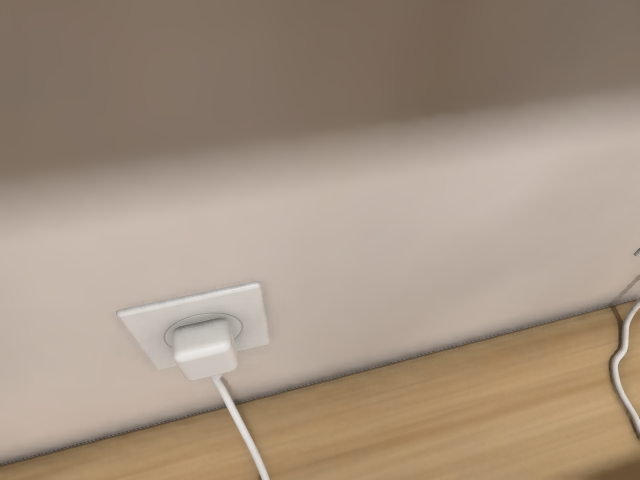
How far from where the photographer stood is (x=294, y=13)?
137 millimetres

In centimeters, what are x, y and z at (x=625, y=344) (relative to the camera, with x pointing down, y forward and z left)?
(11.0, 43.1, -32.1)

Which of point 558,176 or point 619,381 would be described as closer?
point 558,176

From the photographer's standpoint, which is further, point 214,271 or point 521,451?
point 521,451

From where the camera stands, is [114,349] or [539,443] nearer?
[114,349]

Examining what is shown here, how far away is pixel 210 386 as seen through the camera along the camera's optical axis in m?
0.350

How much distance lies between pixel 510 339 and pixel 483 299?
0.110m

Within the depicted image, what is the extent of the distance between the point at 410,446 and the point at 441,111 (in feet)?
1.006

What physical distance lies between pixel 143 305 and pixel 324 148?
0.140 metres

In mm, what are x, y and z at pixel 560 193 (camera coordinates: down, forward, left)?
(-30, 264, -155)

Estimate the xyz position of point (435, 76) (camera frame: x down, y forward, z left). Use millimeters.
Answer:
(-68, 171, -48)

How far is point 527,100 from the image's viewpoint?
195 millimetres

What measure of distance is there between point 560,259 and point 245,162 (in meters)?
0.289

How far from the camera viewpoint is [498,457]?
36.6 cm

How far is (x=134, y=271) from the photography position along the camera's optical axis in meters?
0.213

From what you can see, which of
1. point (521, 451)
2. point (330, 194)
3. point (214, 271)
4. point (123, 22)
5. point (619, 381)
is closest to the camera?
point (123, 22)

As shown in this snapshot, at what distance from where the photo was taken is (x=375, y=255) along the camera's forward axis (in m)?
0.262

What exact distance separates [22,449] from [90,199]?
303 mm

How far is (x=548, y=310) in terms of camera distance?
43.1 centimetres

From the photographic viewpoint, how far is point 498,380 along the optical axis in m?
0.410

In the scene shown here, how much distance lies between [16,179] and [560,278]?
0.403m

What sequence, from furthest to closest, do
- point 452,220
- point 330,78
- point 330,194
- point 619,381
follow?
1. point 619,381
2. point 452,220
3. point 330,194
4. point 330,78

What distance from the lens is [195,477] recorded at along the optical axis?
1.149 feet
